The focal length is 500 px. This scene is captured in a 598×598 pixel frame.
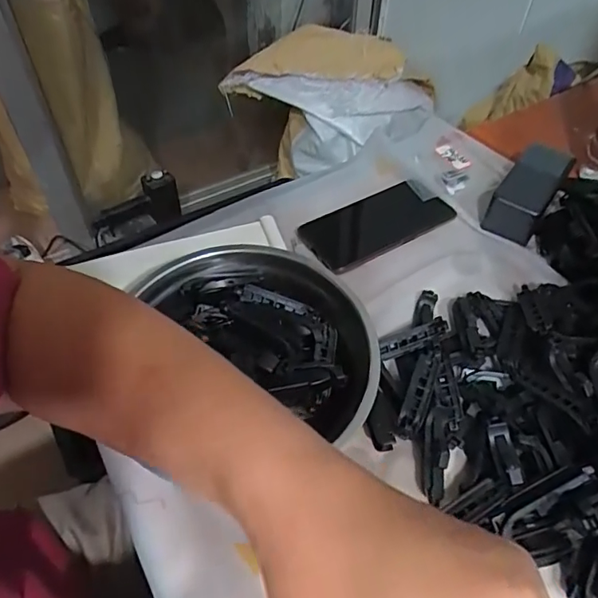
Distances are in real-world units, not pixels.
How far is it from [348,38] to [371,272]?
2.687 ft

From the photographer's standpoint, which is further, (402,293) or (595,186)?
(595,186)

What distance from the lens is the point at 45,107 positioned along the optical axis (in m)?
1.04

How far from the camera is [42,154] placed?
111.7 centimetres

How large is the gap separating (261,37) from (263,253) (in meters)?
1.10

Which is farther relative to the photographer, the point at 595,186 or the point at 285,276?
the point at 595,186

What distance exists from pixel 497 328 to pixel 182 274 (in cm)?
28.6

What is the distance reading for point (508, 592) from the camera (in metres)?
0.13

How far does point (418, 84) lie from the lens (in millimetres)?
1146

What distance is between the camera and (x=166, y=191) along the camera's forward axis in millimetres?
1170

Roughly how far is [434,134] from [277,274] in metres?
0.33

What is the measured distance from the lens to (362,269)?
50.4 centimetres

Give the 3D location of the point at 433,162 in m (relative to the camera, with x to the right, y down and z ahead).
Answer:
(0.162, -0.165, 0.599)

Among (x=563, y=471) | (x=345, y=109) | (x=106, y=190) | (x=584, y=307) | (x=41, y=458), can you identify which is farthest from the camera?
(x=106, y=190)

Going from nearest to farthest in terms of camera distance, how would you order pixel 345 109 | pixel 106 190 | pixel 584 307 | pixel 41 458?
pixel 584 307, pixel 41 458, pixel 345 109, pixel 106 190

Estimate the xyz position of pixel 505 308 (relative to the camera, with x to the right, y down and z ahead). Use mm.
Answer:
(191, 9, 465)

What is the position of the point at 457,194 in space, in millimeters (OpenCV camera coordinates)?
(184, -121, 579)

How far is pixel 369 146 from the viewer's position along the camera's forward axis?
61.1 centimetres

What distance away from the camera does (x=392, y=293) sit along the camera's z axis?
0.48 m

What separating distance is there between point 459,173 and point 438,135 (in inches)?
3.02

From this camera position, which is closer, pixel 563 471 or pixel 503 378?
pixel 563 471

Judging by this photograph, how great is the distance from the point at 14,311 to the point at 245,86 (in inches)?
39.42

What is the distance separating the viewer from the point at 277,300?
0.42 metres
